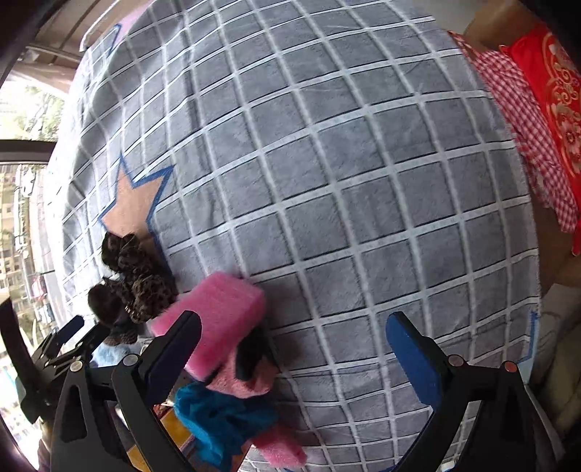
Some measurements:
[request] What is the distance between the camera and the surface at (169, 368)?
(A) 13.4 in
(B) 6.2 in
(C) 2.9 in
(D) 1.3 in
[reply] (C)
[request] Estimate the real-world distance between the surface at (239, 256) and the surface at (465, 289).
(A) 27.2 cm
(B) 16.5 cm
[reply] (B)
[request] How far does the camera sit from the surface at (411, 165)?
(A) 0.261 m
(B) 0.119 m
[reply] (B)
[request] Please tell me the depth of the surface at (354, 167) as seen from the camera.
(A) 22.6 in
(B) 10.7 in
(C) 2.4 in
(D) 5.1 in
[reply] (D)
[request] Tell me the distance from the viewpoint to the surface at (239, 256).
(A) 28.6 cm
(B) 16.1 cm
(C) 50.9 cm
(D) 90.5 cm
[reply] (B)
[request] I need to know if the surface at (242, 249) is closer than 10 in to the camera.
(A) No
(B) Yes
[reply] (B)
